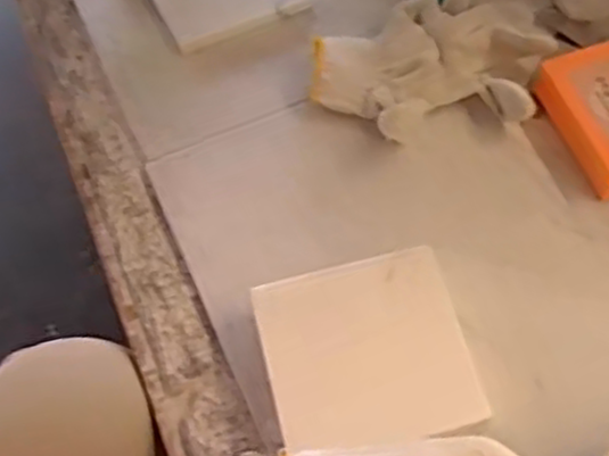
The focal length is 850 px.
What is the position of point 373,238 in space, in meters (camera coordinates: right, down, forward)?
(0.041, 0.006, 0.498)

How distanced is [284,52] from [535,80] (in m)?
0.170

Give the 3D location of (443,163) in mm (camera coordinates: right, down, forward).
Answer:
(86, -40, 525)

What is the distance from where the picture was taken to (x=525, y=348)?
458 millimetres

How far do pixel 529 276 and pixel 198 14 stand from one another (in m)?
0.297

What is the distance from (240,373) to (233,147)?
0.480ft

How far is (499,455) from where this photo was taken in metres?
0.376

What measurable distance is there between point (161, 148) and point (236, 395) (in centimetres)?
17.0

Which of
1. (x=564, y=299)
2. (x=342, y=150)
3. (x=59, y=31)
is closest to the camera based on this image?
(x=564, y=299)

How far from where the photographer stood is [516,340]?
0.460m

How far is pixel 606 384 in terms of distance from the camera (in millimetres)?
455

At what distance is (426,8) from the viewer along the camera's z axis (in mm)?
570

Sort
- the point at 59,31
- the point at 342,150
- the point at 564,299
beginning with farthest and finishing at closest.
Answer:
the point at 59,31 → the point at 342,150 → the point at 564,299

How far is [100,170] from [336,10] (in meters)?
0.194

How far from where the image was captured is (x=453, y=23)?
0.559 meters

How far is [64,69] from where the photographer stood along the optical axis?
0.608 metres

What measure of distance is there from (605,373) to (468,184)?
0.448 feet

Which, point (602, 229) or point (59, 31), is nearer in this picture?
point (602, 229)

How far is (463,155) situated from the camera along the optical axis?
0.529m

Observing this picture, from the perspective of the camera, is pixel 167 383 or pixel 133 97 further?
pixel 133 97

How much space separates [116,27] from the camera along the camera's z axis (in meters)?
0.612

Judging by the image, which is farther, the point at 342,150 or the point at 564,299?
the point at 342,150

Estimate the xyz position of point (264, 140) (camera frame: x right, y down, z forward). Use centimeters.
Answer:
(-2.5, -5.6, 54.9)
